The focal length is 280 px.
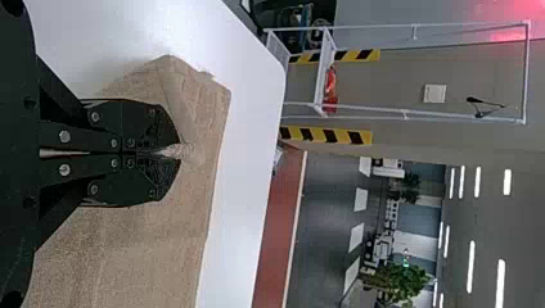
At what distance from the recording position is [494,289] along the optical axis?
5169 mm

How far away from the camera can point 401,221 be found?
13.431m

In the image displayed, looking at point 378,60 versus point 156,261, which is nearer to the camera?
point 156,261

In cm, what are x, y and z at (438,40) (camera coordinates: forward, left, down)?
(185.6, -111.9, -75.8)

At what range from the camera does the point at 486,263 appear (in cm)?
577.8

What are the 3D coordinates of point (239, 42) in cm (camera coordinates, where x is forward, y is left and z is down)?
(44.2, 5.2, -17.5)

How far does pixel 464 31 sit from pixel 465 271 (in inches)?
311.39

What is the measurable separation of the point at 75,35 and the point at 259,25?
193.1cm

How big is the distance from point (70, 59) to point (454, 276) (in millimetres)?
10888

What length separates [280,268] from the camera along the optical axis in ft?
9.412

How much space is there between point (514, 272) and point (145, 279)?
5.935 metres

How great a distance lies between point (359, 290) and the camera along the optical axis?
292.25 inches

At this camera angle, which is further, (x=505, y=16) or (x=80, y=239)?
(x=505, y=16)

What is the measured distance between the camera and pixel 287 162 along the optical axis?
2.754 m

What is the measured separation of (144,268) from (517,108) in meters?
2.075

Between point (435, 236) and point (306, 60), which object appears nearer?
point (306, 60)

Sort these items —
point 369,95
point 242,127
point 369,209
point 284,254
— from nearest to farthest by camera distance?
point 242,127, point 369,95, point 284,254, point 369,209

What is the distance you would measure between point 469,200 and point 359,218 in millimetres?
3415

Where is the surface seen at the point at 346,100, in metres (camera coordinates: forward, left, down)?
(2.074, -0.549, -0.389)

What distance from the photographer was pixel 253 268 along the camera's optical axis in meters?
0.552

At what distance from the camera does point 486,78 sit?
5.605ft

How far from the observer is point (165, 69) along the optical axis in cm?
30.2

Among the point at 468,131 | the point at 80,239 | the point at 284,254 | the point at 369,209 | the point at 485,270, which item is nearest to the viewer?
the point at 80,239
